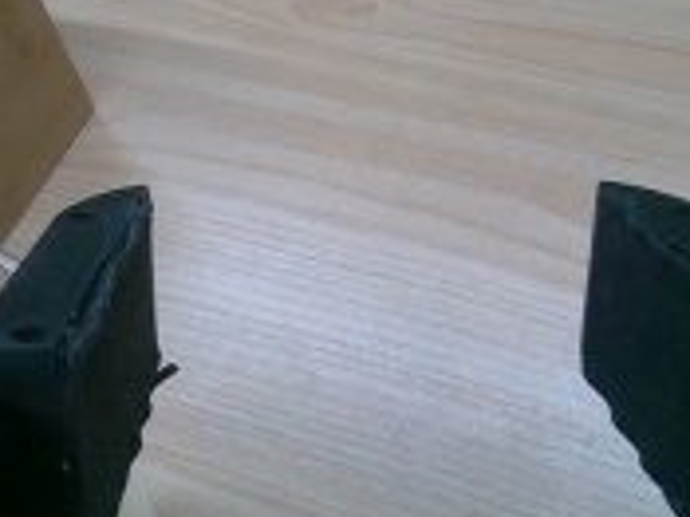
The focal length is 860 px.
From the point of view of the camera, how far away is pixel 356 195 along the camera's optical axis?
0.772ft

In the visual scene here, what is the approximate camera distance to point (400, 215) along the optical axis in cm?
23.0

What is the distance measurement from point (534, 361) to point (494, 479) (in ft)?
0.098

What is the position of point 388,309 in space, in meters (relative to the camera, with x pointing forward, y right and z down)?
(0.215, 0.010, 0.012)

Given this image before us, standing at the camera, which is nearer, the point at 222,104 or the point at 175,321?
the point at 175,321

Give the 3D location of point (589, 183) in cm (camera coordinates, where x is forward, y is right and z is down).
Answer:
(22.9, 6.4, -2.0)

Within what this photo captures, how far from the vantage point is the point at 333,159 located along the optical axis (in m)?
0.243

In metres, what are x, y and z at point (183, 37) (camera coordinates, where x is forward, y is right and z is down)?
(0.278, -0.054, -0.074)

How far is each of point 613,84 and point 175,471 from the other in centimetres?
15.9

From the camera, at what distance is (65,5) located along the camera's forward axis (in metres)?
0.295

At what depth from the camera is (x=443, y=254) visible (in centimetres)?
22.2

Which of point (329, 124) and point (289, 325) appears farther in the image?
point (329, 124)

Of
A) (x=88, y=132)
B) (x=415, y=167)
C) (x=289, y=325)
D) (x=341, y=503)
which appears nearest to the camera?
(x=341, y=503)

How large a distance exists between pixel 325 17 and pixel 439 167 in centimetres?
7.4

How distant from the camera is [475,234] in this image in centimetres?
22.4

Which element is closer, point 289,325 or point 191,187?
point 289,325

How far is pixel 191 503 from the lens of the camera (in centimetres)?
19.4

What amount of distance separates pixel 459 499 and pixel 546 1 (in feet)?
0.522

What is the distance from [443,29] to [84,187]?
0.396 feet

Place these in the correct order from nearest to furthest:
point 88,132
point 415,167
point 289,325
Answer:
point 289,325 → point 415,167 → point 88,132

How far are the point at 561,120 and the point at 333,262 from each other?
77 mm

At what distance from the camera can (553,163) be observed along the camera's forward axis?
0.234 meters

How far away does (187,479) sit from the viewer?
0.197 meters
